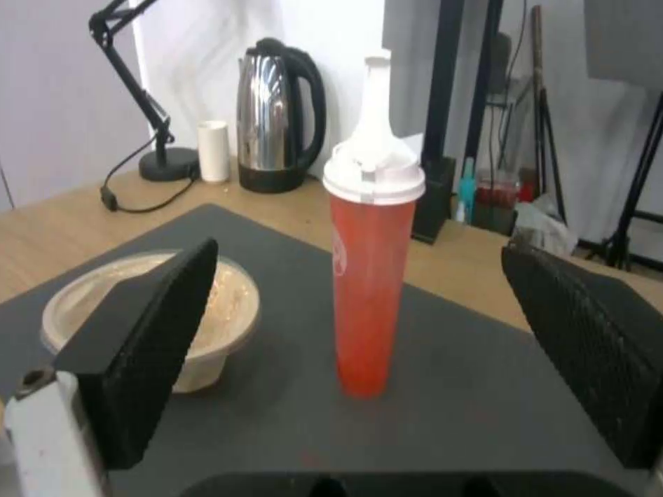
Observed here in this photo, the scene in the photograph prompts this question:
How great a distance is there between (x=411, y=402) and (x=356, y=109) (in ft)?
1.716

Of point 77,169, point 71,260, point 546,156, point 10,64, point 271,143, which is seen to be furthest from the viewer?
point 546,156

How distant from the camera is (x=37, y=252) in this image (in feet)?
1.787

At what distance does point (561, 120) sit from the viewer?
2.313 meters

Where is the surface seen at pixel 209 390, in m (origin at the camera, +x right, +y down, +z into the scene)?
(-0.128, 0.113, 0.358)

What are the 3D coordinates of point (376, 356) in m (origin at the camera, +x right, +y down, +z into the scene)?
(0.044, 0.080, 0.336)

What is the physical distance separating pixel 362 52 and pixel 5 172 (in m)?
1.032

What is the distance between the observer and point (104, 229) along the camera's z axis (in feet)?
1.997

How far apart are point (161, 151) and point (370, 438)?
74.0cm

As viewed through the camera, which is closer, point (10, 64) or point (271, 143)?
point (271, 143)

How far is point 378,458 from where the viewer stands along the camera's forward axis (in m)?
0.309

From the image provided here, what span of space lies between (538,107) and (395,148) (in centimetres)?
240.7

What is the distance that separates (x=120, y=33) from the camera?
3.372ft

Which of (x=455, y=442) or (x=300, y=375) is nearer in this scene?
(x=455, y=442)

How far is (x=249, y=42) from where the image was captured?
2.762 feet

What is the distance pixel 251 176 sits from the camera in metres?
0.753

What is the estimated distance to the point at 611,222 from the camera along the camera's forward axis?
2324 mm

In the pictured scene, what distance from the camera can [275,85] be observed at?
0.696 meters

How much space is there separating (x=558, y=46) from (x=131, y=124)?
2500 mm

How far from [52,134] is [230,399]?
1.033m

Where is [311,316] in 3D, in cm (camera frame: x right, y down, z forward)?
(-2.6, 6.7, 45.3)

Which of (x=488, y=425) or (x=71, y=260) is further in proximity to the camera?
(x=71, y=260)

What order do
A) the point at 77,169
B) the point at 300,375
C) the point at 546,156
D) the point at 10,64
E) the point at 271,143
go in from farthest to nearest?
the point at 546,156
the point at 77,169
the point at 10,64
the point at 271,143
the point at 300,375
